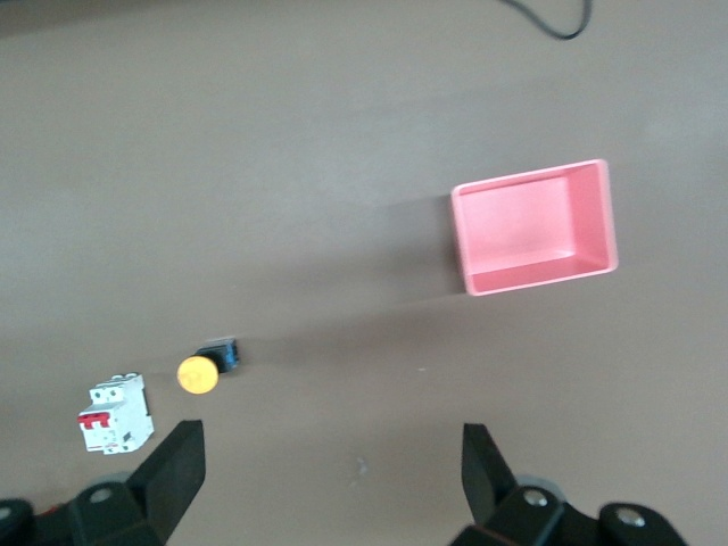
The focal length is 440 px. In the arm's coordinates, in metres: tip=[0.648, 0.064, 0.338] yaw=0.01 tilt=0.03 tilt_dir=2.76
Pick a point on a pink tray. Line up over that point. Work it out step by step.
Pink tray: at (535, 228)
Where the gripper would land: (363, 296)
Error right in the image: about 0.192 m
Error up in the image: about 0.075 m
Image right, in the arm's axes = (cos(yaw), sin(yaw)) = (cos(0.01), sin(0.01)) = (1.000, 0.010)
Image up, in the arm's axes = (-sin(yaw), cos(yaw)) = (-0.010, 1.000)
Move = error right * image right + error up * image up = 0.192 * (1.000, 0.010) + 0.075 * (-0.010, 1.000) = (0.191, 0.077) m
Target = tip + move = (0.648, 0.064) + (0.191, 0.077) = (0.839, 0.141) m
Distance to move = sqrt(0.191^2 + 0.077^2) = 0.206 m
Lined up before moving (within 0.02 m)? 0.206 >= 0.02, so no
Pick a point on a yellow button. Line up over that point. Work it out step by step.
Yellow button: at (198, 372)
Where the gripper would land: (363, 296)
Error right in the image: about -0.165 m
Error up in the image: about -0.063 m
Image right, in the arm's axes = (cos(yaw), sin(yaw)) = (cos(0.01), sin(0.01)) = (1.000, 0.010)
Image up, in the arm's axes = (-sin(yaw), cos(yaw)) = (-0.010, 1.000)
Move = error right * image right + error up * image up = -0.165 * (1.000, 0.010) + (-0.063) * (-0.010, 1.000) = (-0.164, -0.065) m
Target = tip + move = (0.648, 0.064) + (-0.164, -0.065) = (0.484, -0.001) m
Distance to move = sqrt((-0.164)^2 + (-0.065)^2) = 0.176 m
Lined up before moving (within 0.02 m)? 0.176 >= 0.02, so no
